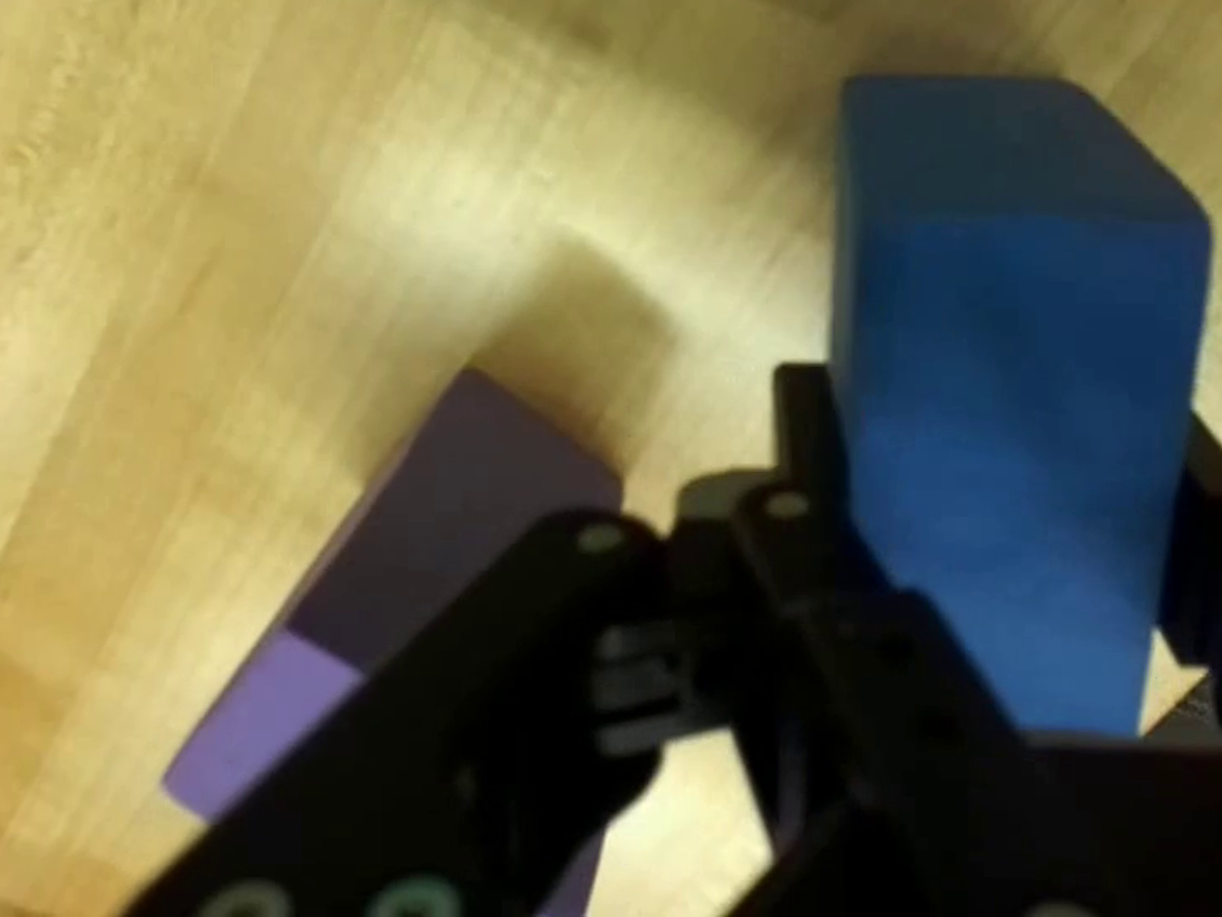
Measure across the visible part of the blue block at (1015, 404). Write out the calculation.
Actual span ≈ 3.8 cm
Endpoints: (837, 396), (1190, 412)
Apparent span = √((1190 - 837)² + (412 - 396)²) = 353 px
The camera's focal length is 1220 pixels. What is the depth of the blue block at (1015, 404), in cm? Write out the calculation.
Distance = focal length · actual span / apparent span = 1220 · 3.8 / 353 = 13.1 cm
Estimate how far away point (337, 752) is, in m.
0.09
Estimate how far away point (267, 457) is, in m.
0.23
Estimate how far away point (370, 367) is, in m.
0.23
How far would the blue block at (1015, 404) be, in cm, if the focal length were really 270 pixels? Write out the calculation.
Distance = focal length · actual span / apparent span = 270 · 3.8 / 353 = 2.9 cm
